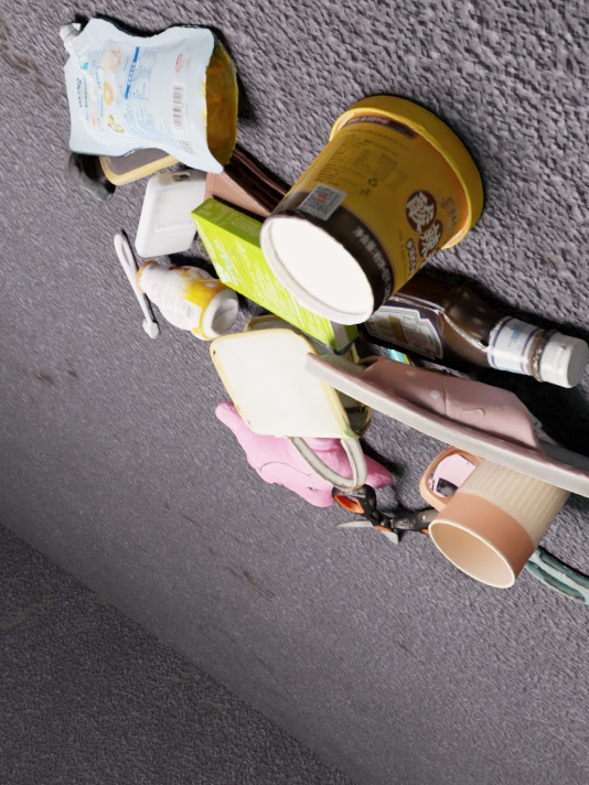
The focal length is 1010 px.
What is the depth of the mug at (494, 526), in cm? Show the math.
Edges: (419, 482), (546, 533)
Real size ~ 11.7 cm
Size in the image = sqrt((546 - 419)**2 + (533 - 482)**2) = 137 px
Depth = focal length * real size / size in the image = 1010 * 11.7 / 137 = 86.3 cm
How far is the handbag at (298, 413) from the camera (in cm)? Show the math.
Edges: (232, 334), (360, 489)
Real size ~ 19.3 cm
Size in the image = sqrt((360 - 232)**2 + (489 - 334)**2) = 201 px
Depth = focal length * real size / size in the image = 1010 * 19.3 / 201 = 97.0 cm
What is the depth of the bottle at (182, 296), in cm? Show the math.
Edges: (140, 266), (232, 326)
Real size ~ 11.1 cm
Size in the image = sqrt((232 - 140)**2 + (326 - 266)**2) = 110 px
Depth = focal length * real size / size in the image = 1010 * 11.1 / 110 = 101.9 cm
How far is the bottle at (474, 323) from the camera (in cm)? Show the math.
Edges: (388, 299), (584, 372)
Real size ~ 15.9 cm
Size in the image = sqrt((584 - 388)**2 + (372 - 299)**2) = 209 px
Depth = focal length * real size / size in the image = 1010 * 15.9 / 209 = 76.8 cm
